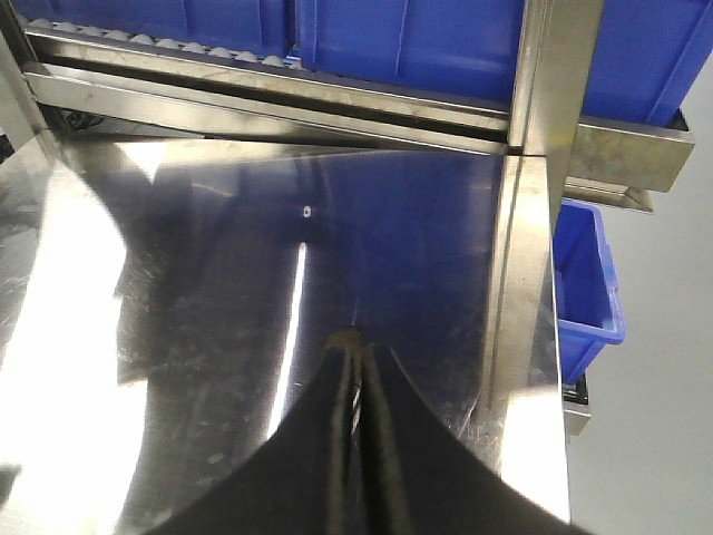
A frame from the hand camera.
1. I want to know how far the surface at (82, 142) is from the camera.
0.660m
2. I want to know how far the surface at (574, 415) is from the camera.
0.912m
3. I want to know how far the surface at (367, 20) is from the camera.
0.623m
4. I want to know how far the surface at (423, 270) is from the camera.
0.470m
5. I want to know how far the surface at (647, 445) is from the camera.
1.032m
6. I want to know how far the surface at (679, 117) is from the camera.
0.631m
